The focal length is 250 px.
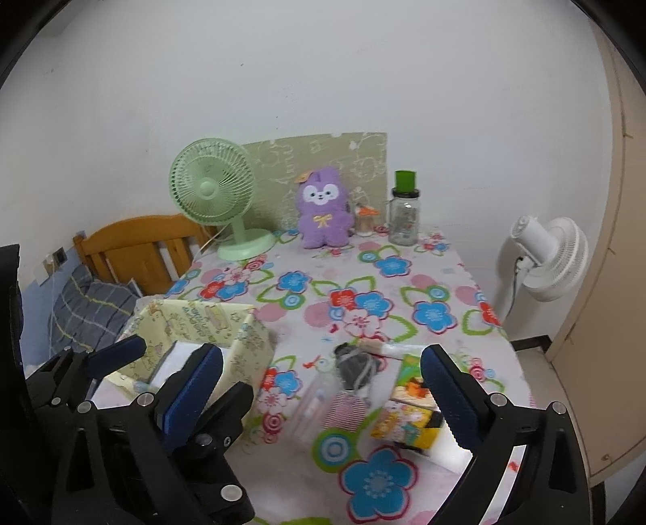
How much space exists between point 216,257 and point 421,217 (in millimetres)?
624

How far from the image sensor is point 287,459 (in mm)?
223

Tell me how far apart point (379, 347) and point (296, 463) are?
0.618 feet

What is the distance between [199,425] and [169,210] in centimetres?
89.7

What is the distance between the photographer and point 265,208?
747 millimetres

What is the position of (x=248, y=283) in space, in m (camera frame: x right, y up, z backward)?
(-0.160, -0.016, -0.538)

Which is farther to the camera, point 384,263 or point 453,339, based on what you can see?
point 384,263

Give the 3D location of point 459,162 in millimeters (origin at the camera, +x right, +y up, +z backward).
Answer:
(414, 339, -601)

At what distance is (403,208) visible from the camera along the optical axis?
22.31 inches

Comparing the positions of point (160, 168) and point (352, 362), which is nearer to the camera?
point (352, 362)

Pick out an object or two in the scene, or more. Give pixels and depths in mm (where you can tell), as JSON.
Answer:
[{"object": "pale yellow storage box", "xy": [201, 334], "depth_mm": 350}, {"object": "yellow printed pack", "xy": [407, 412], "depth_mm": 234}, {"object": "clear plastic packet", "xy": [314, 403]}, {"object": "purple plush toy", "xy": [324, 210], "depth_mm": 613}]

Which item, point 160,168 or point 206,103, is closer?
point 206,103

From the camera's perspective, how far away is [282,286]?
1.688ft

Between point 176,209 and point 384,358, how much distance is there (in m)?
0.821

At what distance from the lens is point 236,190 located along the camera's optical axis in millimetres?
510

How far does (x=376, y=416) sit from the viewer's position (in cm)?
26.2

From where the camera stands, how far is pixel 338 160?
0.651 meters

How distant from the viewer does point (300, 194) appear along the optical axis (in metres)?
0.643
